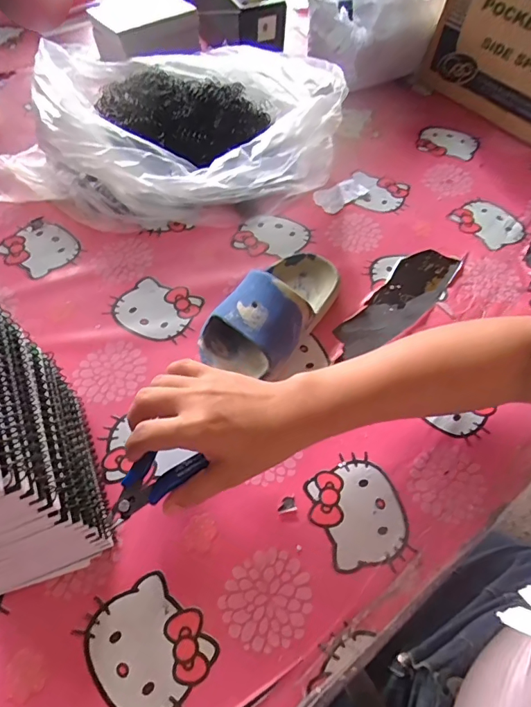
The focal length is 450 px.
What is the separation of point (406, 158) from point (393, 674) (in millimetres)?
610

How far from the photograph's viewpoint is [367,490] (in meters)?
0.369

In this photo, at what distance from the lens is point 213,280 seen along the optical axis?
483 millimetres

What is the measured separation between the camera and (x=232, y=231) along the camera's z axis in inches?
20.68

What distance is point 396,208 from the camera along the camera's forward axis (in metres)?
0.558

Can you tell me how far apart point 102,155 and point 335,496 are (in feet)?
1.295

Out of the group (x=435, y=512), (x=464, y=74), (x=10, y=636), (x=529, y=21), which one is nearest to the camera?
(x=10, y=636)

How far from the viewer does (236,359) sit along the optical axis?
1.374ft

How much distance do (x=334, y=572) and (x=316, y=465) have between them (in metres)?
0.082

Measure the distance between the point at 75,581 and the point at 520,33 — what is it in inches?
31.52

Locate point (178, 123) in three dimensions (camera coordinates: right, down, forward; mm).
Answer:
(-99, -261, 510)

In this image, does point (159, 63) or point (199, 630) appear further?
point (159, 63)

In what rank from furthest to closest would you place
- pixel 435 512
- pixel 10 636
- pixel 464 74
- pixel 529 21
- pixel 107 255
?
pixel 464 74 → pixel 529 21 → pixel 107 255 → pixel 435 512 → pixel 10 636

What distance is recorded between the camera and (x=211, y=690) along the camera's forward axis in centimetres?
29.1

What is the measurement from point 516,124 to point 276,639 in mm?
708

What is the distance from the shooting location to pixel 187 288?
473 millimetres

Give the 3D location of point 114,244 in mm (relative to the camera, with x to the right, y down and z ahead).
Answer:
(-170, -122, 501)

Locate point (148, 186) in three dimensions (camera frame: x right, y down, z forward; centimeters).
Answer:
(-12.3, -17.4, 46.5)

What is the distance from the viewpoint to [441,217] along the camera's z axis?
0.561m

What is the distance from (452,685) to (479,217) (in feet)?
1.601

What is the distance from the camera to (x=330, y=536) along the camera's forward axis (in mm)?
347

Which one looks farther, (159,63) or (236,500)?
(159,63)
